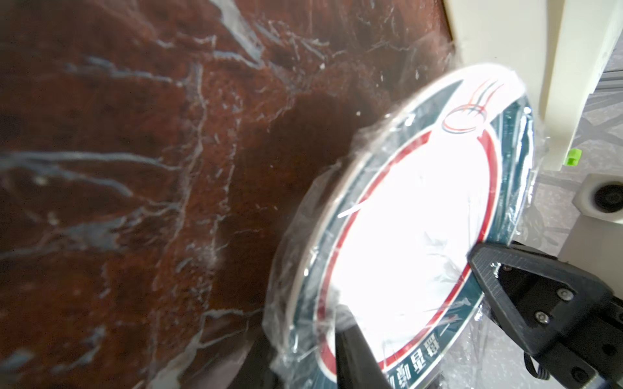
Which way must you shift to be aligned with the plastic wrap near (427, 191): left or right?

right

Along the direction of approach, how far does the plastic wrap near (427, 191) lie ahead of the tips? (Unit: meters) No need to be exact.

0.04

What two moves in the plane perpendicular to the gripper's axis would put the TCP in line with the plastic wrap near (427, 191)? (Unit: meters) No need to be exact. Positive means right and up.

[0.06, 0.04]

